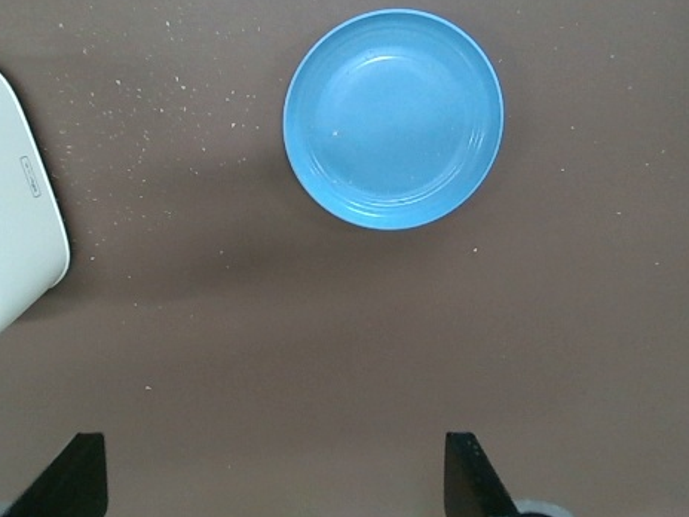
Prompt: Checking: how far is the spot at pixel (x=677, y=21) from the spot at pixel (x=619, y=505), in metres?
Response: 0.552 metres.

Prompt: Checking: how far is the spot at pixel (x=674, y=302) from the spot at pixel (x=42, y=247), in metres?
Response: 0.632 metres.

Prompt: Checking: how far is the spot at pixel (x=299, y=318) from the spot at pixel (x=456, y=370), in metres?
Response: 0.183 metres.

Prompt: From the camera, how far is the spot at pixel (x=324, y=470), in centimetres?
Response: 68.1 centimetres.

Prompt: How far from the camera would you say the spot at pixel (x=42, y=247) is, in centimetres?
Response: 49.4 centimetres.

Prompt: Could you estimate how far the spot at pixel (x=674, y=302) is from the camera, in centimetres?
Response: 62.6 centimetres.

